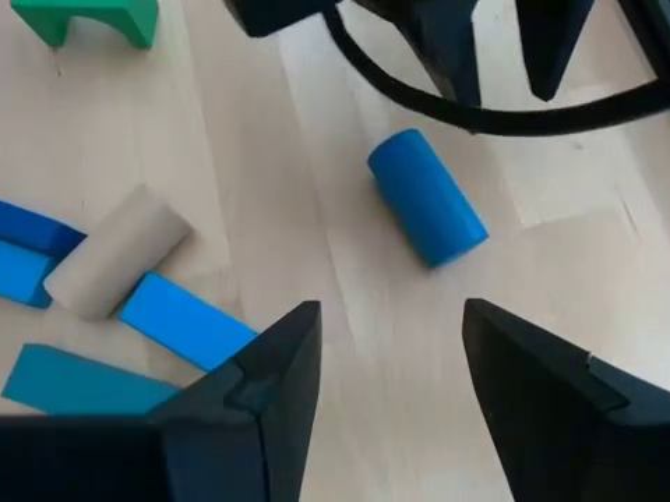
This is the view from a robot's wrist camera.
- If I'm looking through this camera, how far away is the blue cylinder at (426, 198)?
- 205 mm
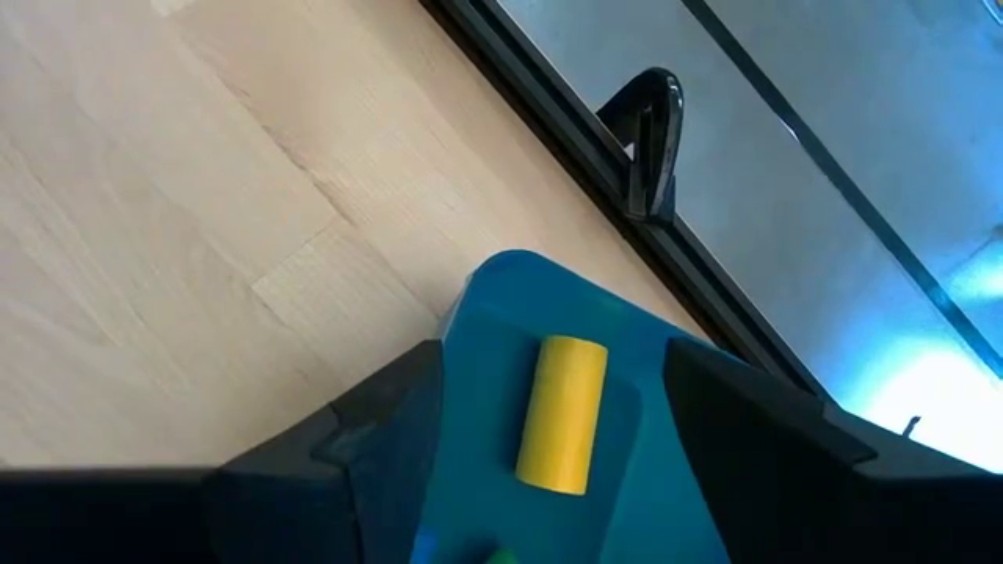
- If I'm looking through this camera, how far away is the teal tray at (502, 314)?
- 229 mm
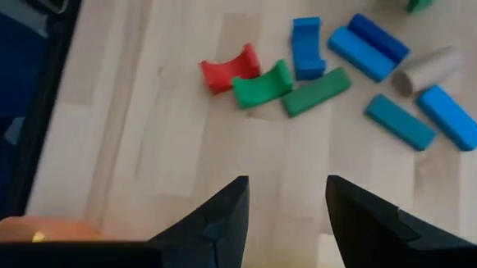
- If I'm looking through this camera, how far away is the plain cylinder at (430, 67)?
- 276 mm
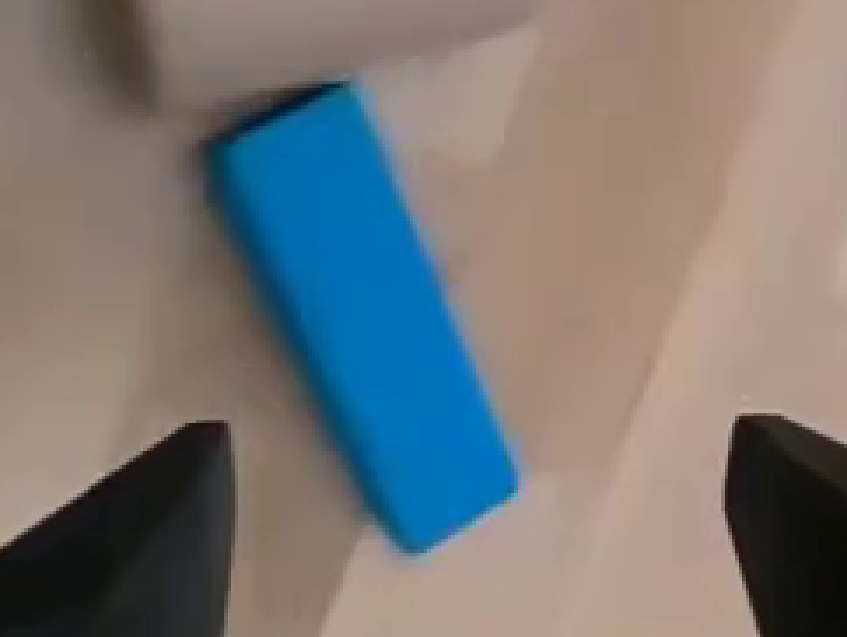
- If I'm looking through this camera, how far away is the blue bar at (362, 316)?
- 180 mm
